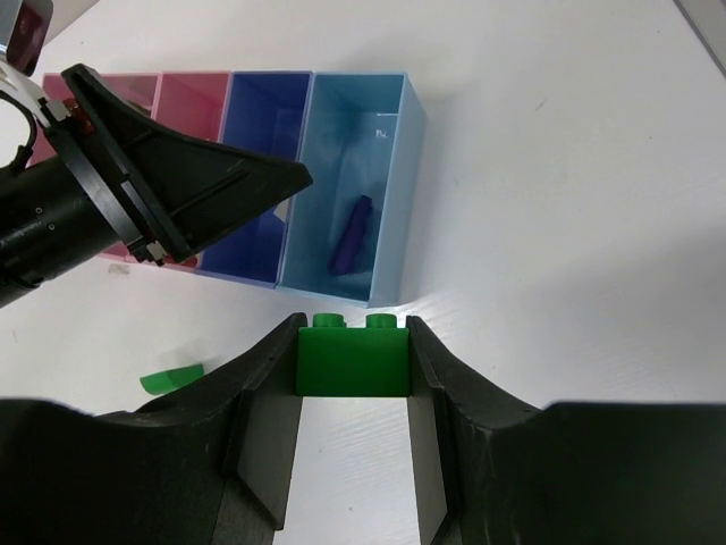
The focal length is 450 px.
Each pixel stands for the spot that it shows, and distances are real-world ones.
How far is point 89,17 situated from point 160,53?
12.6cm

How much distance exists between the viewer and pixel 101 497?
0.043 m

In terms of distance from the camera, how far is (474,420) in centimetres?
6.6

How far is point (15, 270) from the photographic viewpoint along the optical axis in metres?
0.215

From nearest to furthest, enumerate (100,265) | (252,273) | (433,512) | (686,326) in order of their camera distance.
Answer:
(433,512) < (686,326) < (252,273) < (100,265)

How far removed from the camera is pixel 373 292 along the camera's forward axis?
1.011 ft

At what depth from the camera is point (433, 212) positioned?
1.209 feet

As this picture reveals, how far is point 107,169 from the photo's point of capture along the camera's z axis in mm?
204

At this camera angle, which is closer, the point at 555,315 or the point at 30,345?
the point at 555,315

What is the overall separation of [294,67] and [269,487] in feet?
1.343

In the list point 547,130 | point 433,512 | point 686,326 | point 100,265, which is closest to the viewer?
point 433,512

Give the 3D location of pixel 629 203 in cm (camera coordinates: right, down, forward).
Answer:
(18.7, -4.8, 32.3)

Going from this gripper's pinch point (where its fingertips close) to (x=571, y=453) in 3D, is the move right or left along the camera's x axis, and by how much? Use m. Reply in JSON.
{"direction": "right", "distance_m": 0.020}

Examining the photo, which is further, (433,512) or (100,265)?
(100,265)

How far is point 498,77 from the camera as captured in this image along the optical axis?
360mm

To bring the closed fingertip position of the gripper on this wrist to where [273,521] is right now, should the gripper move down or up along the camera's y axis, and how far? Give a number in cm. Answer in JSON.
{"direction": "down", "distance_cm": 3.7}

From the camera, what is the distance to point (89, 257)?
0.770ft

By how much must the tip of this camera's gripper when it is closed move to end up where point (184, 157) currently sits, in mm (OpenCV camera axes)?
(-89, -76, 74)

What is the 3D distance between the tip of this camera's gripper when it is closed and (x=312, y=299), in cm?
25.4

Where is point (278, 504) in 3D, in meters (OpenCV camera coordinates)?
(-0.022, 0.056, 0.104)

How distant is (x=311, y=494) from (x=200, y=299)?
0.688ft

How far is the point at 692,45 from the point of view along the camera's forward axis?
318mm

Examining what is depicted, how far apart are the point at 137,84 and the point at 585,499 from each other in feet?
1.596

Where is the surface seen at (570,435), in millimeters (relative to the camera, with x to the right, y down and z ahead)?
(15, 12, 33)

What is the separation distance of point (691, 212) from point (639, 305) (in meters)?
0.074

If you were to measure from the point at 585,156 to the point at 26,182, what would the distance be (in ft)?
1.153

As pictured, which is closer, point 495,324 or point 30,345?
point 495,324
